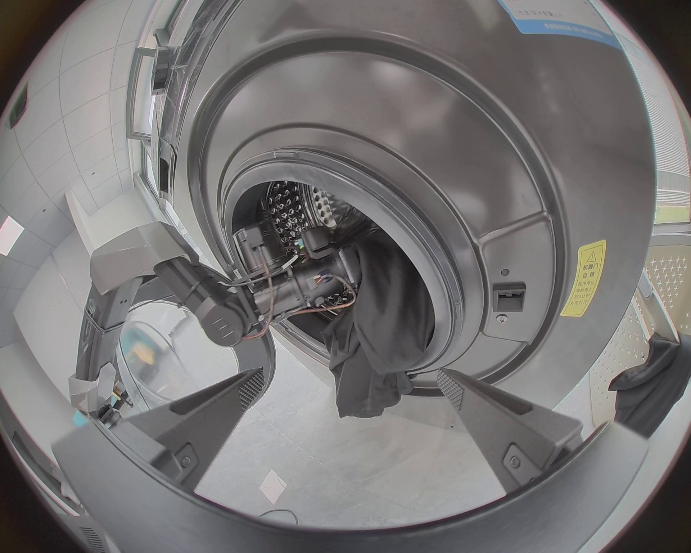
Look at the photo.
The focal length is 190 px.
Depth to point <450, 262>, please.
Approximately 11 cm.
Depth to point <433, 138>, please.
Approximately 7 cm.
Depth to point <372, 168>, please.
Approximately 10 cm.
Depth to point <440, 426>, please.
Approximately 35 cm.
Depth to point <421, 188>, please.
Approximately 9 cm.
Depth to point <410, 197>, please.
Approximately 10 cm.
